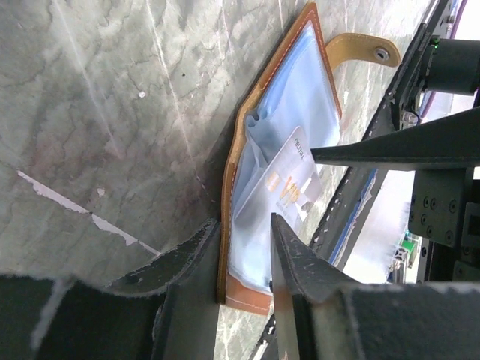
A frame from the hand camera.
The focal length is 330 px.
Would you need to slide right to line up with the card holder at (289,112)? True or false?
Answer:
true
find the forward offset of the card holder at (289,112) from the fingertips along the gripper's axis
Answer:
It's 2.4 inches.
